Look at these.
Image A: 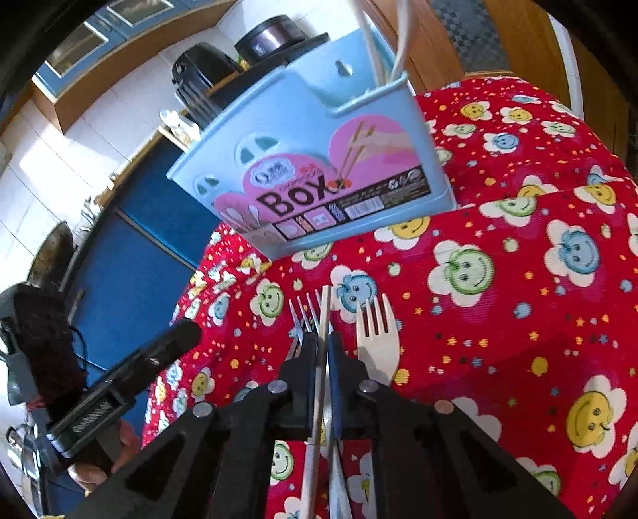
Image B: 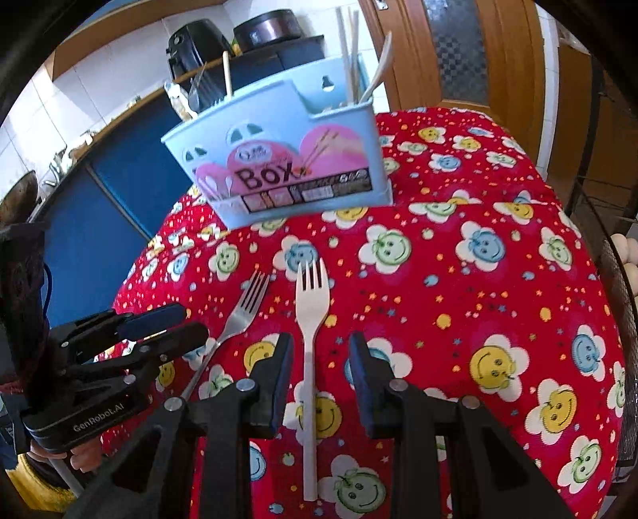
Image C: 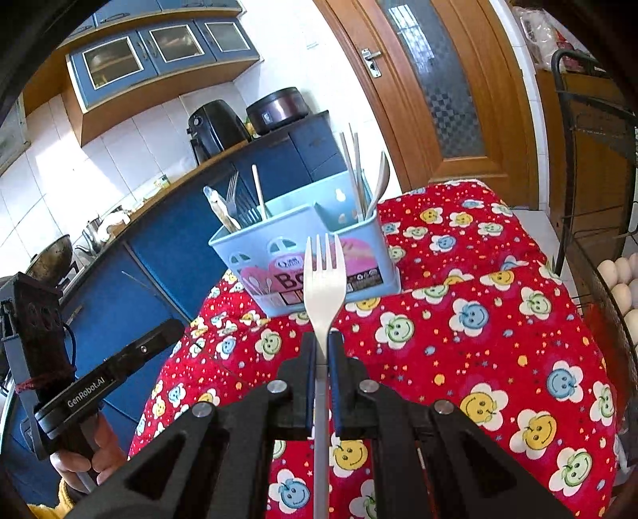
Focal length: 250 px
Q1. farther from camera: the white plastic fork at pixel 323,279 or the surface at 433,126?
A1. the surface at 433,126

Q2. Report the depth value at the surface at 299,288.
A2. 0.280 meters

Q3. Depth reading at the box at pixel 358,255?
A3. 0.242 meters

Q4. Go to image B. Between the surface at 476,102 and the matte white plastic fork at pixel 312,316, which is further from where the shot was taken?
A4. the surface at 476,102

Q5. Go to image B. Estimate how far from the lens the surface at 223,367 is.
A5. 0.164 meters

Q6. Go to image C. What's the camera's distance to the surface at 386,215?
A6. 0.408 meters

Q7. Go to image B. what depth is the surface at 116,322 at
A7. 0.132 meters

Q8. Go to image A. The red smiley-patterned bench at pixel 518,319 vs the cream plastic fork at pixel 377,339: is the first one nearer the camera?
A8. yes

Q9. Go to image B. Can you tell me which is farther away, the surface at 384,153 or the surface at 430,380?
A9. the surface at 384,153

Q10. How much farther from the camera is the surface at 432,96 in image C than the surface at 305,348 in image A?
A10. 0.780 meters

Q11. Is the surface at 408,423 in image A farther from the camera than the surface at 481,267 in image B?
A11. no

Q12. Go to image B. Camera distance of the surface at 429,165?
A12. 0.238 meters

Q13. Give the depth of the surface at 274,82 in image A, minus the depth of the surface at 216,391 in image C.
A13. -0.172 meters

